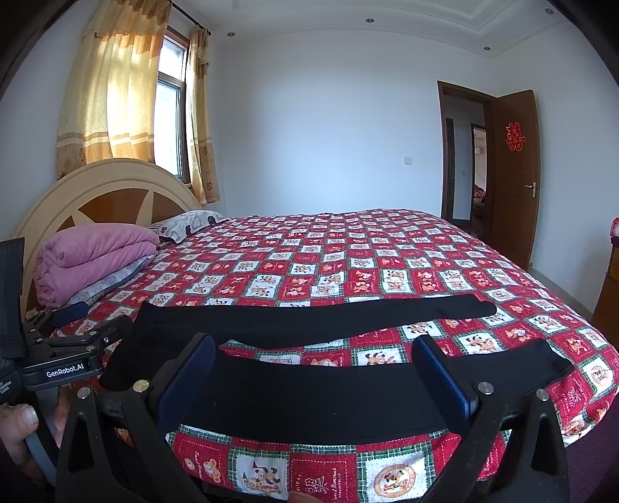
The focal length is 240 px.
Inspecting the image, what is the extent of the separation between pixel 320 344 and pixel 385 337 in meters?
0.122

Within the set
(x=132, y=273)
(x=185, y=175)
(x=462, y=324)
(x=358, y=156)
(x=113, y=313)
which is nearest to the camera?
(x=462, y=324)

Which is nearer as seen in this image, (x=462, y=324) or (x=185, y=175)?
(x=462, y=324)

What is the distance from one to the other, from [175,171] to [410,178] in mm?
2343

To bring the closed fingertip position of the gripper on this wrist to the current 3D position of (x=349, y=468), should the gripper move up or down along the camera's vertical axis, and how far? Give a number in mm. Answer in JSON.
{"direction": "down", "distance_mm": 216}

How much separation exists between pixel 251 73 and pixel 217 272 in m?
2.493

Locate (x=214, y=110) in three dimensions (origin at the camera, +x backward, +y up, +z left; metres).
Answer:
(-2.114, 1.757, 1.100)

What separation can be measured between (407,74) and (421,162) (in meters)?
1.078

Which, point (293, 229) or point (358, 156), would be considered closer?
point (293, 229)

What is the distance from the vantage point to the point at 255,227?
1.387m

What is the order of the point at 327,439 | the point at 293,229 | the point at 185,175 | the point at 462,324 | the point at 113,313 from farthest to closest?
the point at 185,175, the point at 293,229, the point at 113,313, the point at 462,324, the point at 327,439

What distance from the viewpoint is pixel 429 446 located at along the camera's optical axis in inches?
8.16

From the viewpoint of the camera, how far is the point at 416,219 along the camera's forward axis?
1323 millimetres

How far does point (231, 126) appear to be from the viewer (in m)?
2.204

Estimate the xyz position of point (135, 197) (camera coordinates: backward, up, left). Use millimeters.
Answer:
(-1107, 418, 1072)

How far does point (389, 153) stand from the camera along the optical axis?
7.335 ft

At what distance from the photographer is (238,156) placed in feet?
7.663

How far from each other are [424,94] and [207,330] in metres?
2.911

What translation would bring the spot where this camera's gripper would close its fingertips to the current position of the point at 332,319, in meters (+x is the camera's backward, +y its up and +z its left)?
(-0.364, -0.075, -0.043)

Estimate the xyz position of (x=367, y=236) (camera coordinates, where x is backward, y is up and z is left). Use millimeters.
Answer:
(-1076, 136, -257)

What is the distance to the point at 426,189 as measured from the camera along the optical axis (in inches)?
92.29

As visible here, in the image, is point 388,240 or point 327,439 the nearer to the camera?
point 327,439

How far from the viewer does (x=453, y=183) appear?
353.9 cm

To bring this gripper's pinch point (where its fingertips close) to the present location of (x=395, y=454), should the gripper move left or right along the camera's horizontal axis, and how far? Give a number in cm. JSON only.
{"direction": "right", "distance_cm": 10.4}

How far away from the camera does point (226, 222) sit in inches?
62.80

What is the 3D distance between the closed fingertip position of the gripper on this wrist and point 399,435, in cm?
24.0

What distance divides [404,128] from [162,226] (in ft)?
7.944
